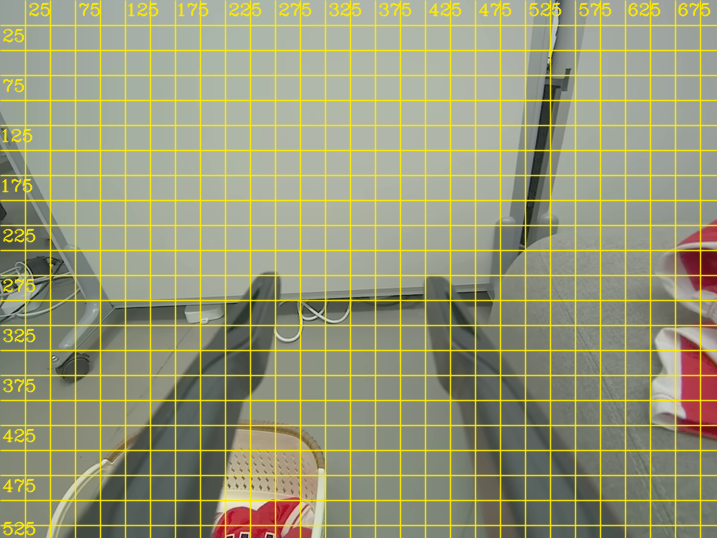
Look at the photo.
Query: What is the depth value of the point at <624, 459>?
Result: In this image, the depth of the point at <624, 459> is roughly 235 millimeters.
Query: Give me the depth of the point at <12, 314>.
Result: Along the camera's viewing axis, the point at <12, 314> is 1010 millimeters out.
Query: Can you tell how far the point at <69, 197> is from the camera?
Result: The point at <69, 197> has a depth from the camera of 739 millimeters.
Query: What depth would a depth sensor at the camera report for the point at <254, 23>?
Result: In this image, the depth of the point at <254, 23> is roughly 560 millimeters.
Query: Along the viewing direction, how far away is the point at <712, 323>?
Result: From the look of it, the point at <712, 323> is 260 millimeters from the camera.
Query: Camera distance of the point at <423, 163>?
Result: Seen from the camera, the point at <423, 163> lies at a depth of 675 millimeters.
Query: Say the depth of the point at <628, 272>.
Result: The photo places the point at <628, 272> at a depth of 359 millimeters.
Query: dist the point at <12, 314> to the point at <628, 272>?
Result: The real-world distance between the point at <12, 314> and the point at <628, 272> is approximately 1437 millimeters.
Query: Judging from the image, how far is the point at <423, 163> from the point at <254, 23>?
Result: Measured in 3D, the distance from the point at <423, 163> to the point at <254, 23> is 360 millimeters.
